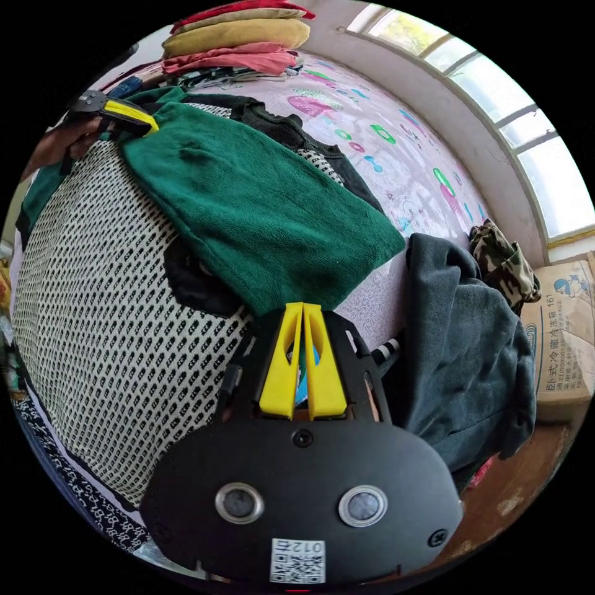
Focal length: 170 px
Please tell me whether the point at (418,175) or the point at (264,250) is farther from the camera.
The point at (418,175).
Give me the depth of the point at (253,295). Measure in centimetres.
Roughly 19.5 centimetres.
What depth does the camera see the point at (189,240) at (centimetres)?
Roughly 17.5 centimetres.
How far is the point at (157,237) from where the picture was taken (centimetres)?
Roughly 17.9 centimetres.
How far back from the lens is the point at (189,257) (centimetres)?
Roughly 18.9 centimetres.
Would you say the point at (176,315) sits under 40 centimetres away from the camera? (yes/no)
Yes.
